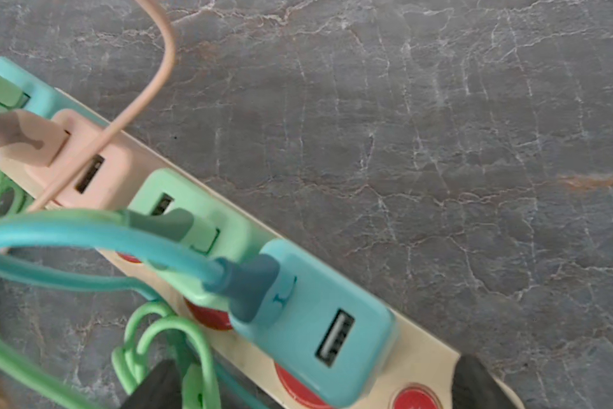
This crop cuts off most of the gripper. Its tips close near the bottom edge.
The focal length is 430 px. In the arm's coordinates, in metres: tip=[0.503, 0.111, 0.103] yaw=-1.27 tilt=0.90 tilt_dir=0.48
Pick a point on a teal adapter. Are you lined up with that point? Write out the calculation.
Teal adapter: pixel (323, 320)
Going straight down, the gripper lands at: (317, 385)
Error right in the image ≈ 0.002 m
Error up in the image ≈ 0.013 m
Image right, in the arm's axes = (cos(yaw), sin(yaw)) = (cos(-1.27), sin(-1.27)) = (0.296, -0.955)
Image up, in the arm's axes = (-sin(yaw), cos(yaw)) = (0.955, 0.296)
Move = error right × image right + error up × image up = 0.002 × (0.296, -0.955) + 0.013 × (0.955, 0.296) = (0.013, 0.002) m
Target = tip + move = (0.503, 0.111) + (0.013, 0.002) = (0.516, 0.113) m
Distance to move = √(0.013² + 0.002²) = 0.013 m
Lined up (within 0.02 m)? 0.013 < 0.02, so yes
